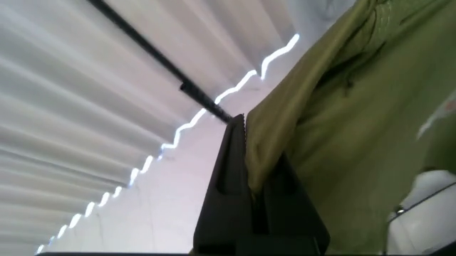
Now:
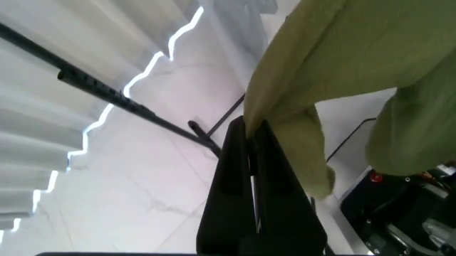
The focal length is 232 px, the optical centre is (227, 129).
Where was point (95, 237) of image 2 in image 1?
[168, 220]
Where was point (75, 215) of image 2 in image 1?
[157, 196]
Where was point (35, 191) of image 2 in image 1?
[134, 169]
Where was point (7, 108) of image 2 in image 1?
[132, 101]
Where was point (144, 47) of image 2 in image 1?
[239, 64]
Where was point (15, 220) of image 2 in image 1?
[117, 187]
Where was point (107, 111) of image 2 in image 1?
[199, 115]
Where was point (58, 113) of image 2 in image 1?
[163, 111]
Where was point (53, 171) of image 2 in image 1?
[148, 156]
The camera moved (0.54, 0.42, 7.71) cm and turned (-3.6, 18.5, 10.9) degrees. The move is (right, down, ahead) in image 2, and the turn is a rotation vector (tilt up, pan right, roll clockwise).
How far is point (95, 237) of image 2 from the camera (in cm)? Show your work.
Same point in image 1: (168, 220)
Lens distortion: small
With the camera's turn undone = (168, 220) rotated by (3.6, -18.5, -10.9) degrees = (102, 233)
Disparity in x = 102 - 95 = 7 px, too small to triangulate
Depth ≈ 119.4 cm
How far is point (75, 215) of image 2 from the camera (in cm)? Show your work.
Same point in image 1: (157, 196)
Lens distortion: small
With the camera's turn undone = (157, 196) rotated by (3.6, -18.5, -10.9) degrees = (82, 211)
Disparity in x = 82 - 75 = 7 px, too small to triangulate
Depth ≈ 128.4 cm
